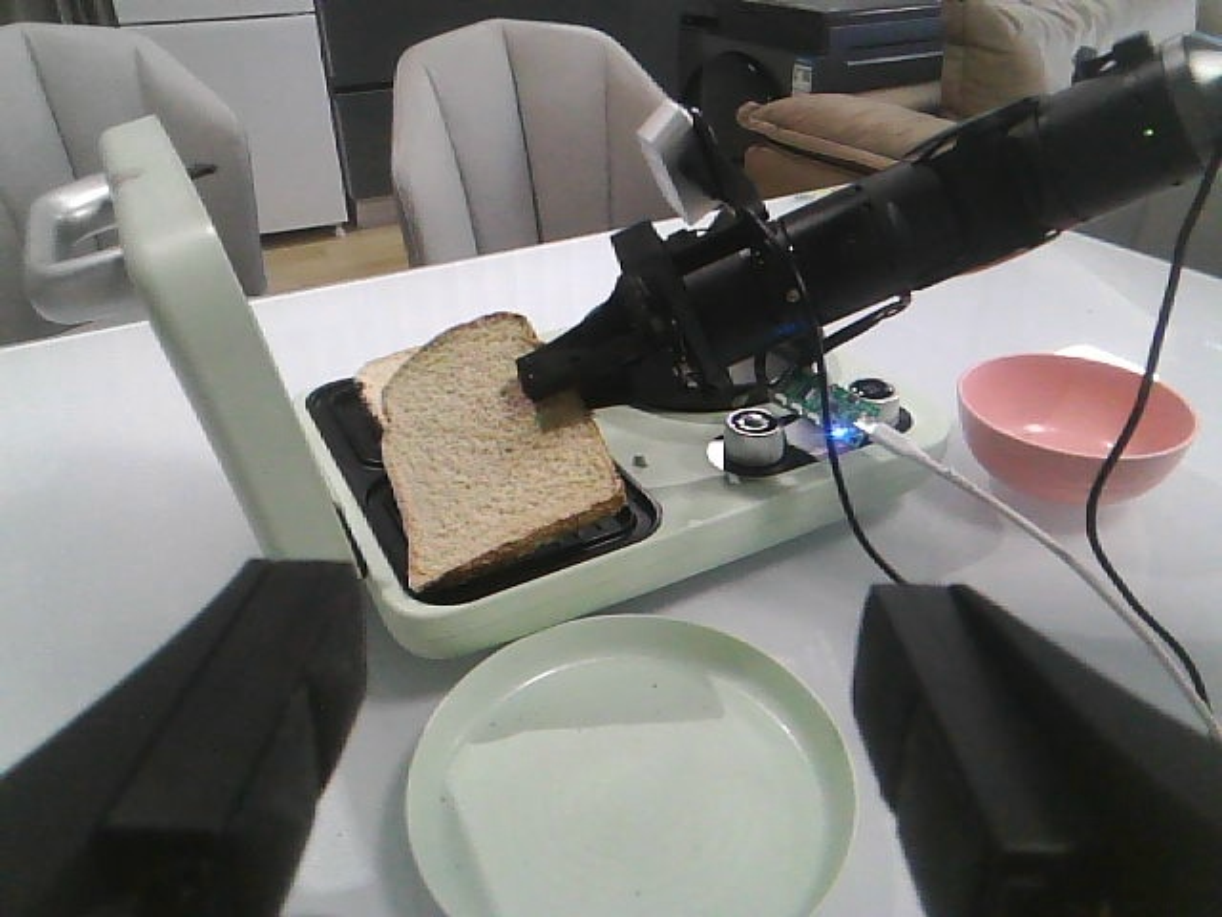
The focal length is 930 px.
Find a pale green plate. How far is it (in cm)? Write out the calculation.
Position in the image: (625, 765)
Edge pixels: (411, 766), (848, 766)
Size in pixels = 848 - 411 = 437 px
Real size ≈ 18.2 cm
Distance from the camera = focal length · real size / size in pixels = 930 · 18.2 / 437 = 38.7 cm
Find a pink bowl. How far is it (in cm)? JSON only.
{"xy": [1041, 415], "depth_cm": 62.8}
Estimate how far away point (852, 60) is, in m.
2.09
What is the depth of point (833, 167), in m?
1.81
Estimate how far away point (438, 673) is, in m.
0.46
